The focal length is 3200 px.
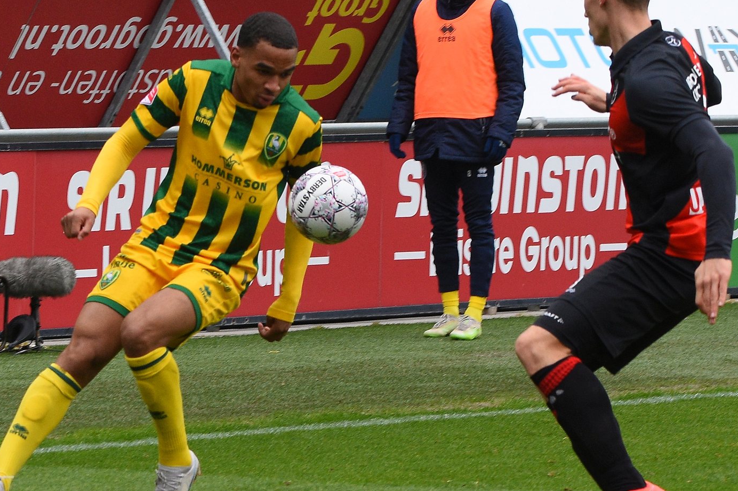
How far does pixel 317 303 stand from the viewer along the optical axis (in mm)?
22184

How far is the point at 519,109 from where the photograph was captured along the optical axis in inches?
805

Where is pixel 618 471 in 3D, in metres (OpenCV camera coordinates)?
(0.72, 0.65, 9.27)

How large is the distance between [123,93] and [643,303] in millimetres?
19408

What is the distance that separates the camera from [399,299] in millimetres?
22834

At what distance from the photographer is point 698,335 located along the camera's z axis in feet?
69.8

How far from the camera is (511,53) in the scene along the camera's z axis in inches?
807

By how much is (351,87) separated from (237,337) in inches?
400

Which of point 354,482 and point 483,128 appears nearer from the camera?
point 354,482

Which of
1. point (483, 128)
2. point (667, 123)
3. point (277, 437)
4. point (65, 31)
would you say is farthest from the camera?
point (65, 31)

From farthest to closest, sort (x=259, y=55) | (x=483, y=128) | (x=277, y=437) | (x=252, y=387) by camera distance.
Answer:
1. (x=483, y=128)
2. (x=252, y=387)
3. (x=277, y=437)
4. (x=259, y=55)

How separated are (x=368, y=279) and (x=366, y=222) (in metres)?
0.41

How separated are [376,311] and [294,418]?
7365 millimetres

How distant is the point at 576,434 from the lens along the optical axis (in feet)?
30.7

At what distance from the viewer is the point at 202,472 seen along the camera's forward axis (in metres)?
12.8

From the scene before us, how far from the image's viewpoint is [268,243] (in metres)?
21.8

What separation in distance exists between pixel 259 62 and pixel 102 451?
3284 millimetres

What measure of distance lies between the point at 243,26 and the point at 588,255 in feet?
44.1

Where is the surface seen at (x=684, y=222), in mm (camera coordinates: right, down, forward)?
(927, -67, 9423)

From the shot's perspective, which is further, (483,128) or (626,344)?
(483,128)

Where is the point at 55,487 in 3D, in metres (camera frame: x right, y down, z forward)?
(-1.17, 0.90, 11.91)

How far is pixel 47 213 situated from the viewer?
20423mm

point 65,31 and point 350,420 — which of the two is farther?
point 65,31
